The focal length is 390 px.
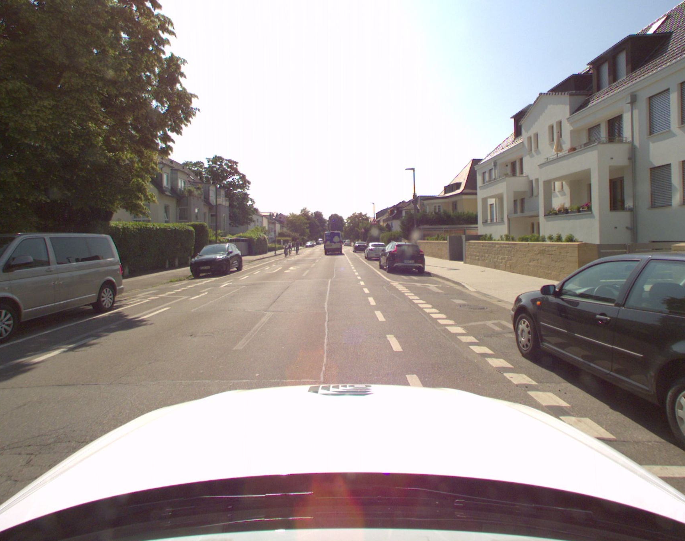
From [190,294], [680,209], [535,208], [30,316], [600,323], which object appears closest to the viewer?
[600,323]

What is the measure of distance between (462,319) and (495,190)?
925 inches

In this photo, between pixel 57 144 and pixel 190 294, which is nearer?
pixel 57 144

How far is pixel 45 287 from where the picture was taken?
7.43 metres

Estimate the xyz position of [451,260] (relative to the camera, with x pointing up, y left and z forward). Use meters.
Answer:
(0.71, -7.05, 25.40)

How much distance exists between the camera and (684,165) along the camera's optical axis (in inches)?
583

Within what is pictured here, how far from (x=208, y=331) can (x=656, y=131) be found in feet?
62.8

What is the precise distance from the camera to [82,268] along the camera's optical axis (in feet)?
28.3

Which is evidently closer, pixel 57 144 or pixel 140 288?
pixel 57 144

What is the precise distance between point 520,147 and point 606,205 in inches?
450

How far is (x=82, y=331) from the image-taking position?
7.26 metres

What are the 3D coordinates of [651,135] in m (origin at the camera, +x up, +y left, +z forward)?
(5.65, -12.99, 16.19)

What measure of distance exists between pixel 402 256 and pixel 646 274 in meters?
14.6

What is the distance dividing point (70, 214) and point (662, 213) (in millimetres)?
24872

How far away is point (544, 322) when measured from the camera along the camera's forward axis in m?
4.79

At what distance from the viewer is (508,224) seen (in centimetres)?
2663

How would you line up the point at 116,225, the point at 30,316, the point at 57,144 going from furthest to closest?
the point at 116,225
the point at 57,144
the point at 30,316

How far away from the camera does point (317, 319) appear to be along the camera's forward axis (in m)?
7.75

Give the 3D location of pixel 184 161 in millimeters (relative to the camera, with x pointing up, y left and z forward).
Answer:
(16060, 23596, 56233)

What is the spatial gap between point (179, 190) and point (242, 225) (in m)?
22.2

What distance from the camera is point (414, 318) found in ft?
25.5

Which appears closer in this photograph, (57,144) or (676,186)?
(57,144)

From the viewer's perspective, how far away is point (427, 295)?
10977mm
